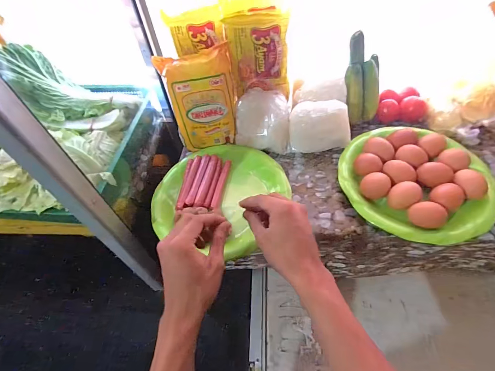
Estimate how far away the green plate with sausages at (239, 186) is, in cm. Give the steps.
Endpoints: (152, 196), (291, 196)
Real size: about 25.7 cm
Apparent size = 291 - 152 = 139 px
Focal length: about 280 px
Depth = focal length * real size / apparent size = 280 * 25.7 / 139 = 51.8 cm
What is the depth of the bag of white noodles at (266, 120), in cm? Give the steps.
Endpoints: (259, 87), (259, 149)
Real size: about 12.0 cm
Apparent size = 149 - 87 = 62 px
Depth = focal length * real size / apparent size = 280 * 12.0 / 62 = 54.2 cm
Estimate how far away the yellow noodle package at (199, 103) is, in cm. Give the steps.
Endpoints: (190, 54), (209, 147)
Real size: about 18.2 cm
Apparent size = sqrt((209 - 190)^2 + (147 - 54)^2) = 95 px
Depth = focal length * real size / apparent size = 280 * 18.2 / 95 = 53.6 cm
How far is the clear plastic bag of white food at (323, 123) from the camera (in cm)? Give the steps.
Endpoints: (289, 125), (350, 125)
Real size: about 11.5 cm
Apparent size = 350 - 289 = 61 px
Depth = focal length * real size / apparent size = 280 * 11.5 / 61 = 52.8 cm
